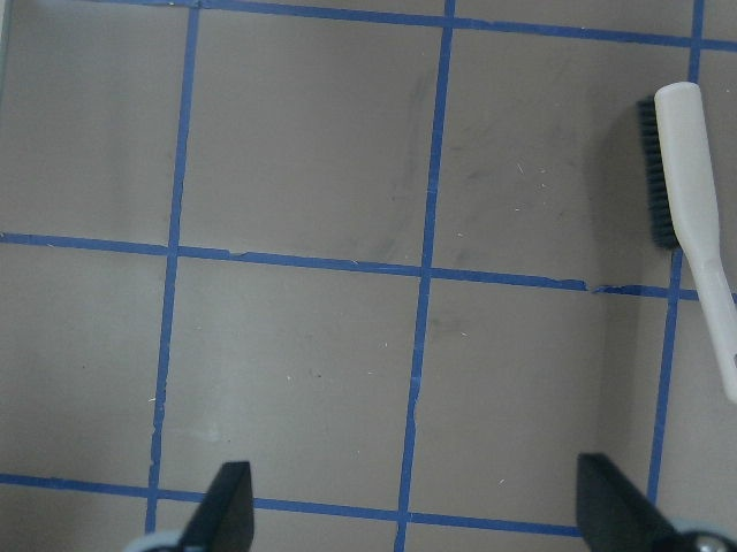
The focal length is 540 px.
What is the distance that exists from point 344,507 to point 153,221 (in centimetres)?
33.2

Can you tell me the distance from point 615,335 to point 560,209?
0.428 ft

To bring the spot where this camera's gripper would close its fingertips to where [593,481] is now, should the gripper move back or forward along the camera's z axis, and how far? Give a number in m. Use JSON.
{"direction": "back", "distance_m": 0.026}

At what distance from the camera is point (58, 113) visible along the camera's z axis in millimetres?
509

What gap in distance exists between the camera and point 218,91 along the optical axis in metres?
0.506

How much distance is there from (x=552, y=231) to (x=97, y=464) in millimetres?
493

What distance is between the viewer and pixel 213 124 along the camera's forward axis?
507 mm

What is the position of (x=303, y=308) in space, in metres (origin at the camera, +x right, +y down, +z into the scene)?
(-0.064, 0.029, 0.512)

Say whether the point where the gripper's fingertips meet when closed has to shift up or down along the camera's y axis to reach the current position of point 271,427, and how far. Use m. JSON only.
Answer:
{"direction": "down", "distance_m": 0.086}

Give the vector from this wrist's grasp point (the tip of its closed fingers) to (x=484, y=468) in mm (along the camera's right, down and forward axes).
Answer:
(97, 126, 353)

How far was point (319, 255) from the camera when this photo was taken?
1.672 feet

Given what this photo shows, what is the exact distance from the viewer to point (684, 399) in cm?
50.8

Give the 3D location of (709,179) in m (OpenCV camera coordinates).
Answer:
(0.290, -0.084, 0.454)

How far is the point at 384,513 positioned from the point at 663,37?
52.4cm

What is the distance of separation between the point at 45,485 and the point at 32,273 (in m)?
0.209

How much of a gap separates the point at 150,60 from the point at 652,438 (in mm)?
600

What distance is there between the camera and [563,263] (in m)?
0.506

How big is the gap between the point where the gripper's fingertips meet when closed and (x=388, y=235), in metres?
0.361

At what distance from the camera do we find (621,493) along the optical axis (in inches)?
4.78

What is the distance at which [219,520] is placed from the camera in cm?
11.7

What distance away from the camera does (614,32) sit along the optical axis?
0.498 m

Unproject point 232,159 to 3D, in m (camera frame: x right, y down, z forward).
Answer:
(-0.131, -0.113, 0.508)
